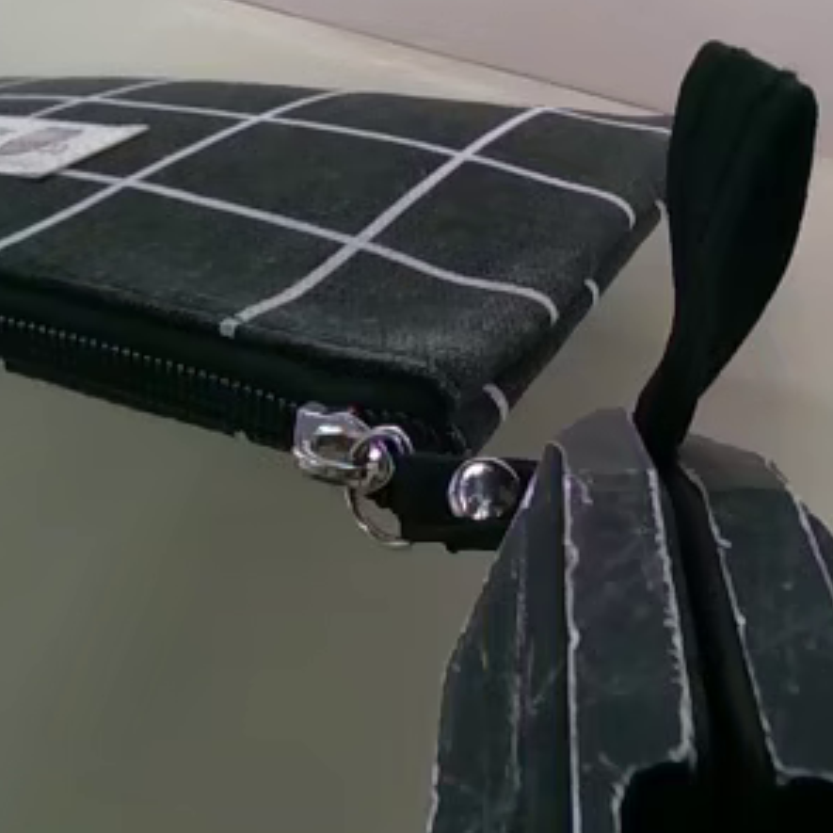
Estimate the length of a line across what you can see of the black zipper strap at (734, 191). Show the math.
Physical size ≈ 2.6 cm
Edge pixels: (704, 393), (755, 58)
Size in the image = √((755 - 704)² + (393 - 58)²) = 339 px
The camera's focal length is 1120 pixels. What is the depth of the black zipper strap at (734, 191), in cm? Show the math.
Depth = focal length × physical size / size in the image = 1120 × 2.6 / 339 = 8.6 cm
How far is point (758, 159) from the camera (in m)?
0.08
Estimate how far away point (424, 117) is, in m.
0.18
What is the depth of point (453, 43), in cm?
26.3
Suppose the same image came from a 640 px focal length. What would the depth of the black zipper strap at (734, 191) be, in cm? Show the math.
Depth = focal length × physical size / size in the image = 640 × 2.6 / 339 = 4.9 cm
